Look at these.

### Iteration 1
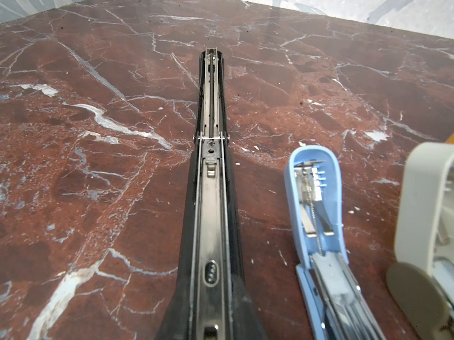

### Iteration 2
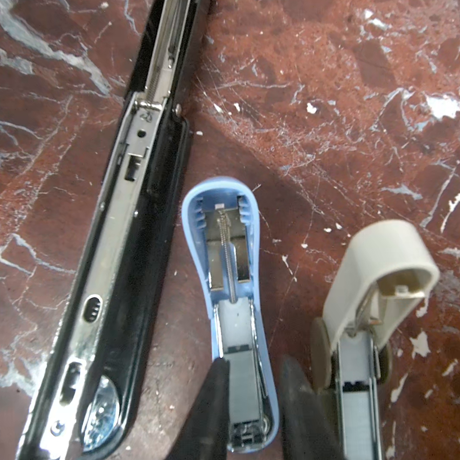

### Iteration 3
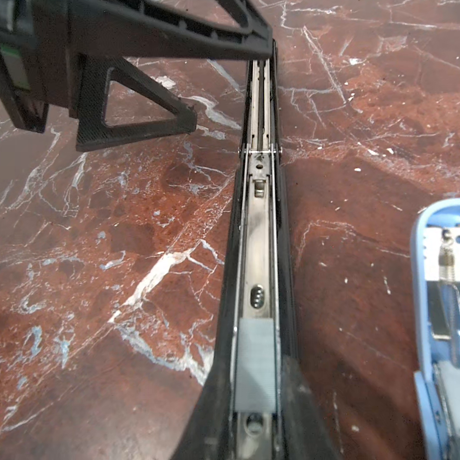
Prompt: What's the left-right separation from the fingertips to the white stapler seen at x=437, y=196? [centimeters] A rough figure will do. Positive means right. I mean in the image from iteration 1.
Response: 10

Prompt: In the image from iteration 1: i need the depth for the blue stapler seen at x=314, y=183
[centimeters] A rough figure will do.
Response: 12

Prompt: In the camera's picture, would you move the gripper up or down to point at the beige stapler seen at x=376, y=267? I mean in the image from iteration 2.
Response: up

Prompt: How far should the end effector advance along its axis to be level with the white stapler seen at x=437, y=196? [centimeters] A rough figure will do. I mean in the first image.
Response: 1

